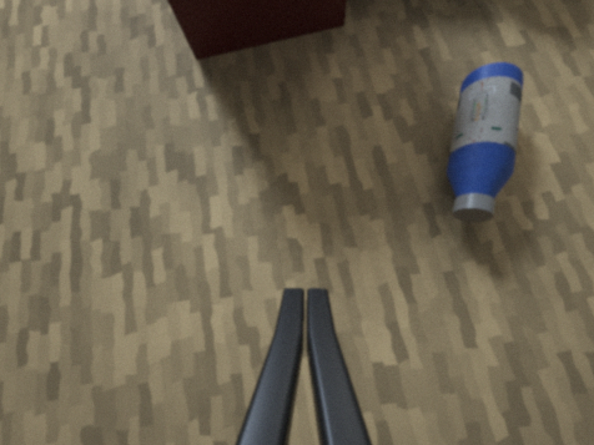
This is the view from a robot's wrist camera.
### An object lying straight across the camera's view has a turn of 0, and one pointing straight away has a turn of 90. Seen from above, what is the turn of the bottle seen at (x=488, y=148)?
75 degrees

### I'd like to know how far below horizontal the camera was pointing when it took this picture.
71 degrees

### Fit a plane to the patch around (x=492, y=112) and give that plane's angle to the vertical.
75 degrees

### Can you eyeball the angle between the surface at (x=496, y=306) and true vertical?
90 degrees

